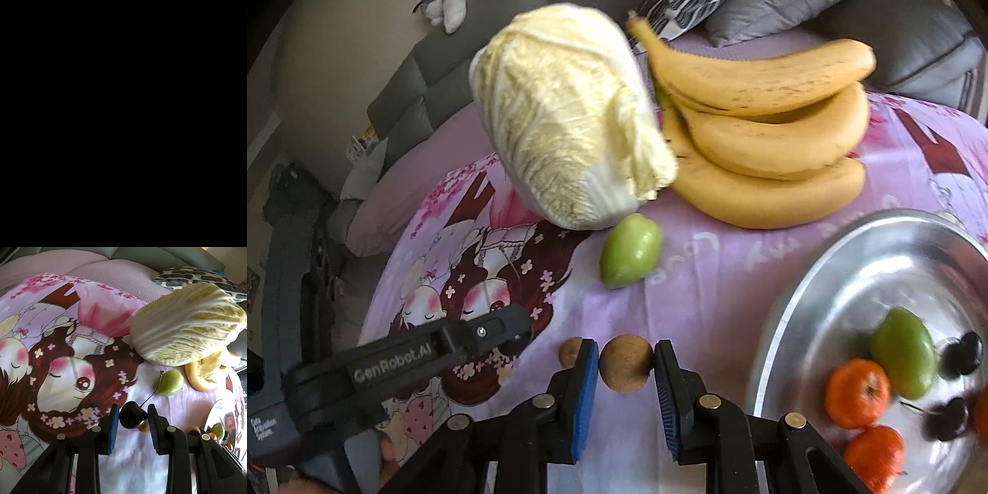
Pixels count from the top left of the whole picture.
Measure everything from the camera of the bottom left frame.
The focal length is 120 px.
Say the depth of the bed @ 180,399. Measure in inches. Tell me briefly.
Close to 7.7 in.
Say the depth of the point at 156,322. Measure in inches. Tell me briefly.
Close to 5.0 in.
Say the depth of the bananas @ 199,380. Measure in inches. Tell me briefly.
Close to 7.9 in.
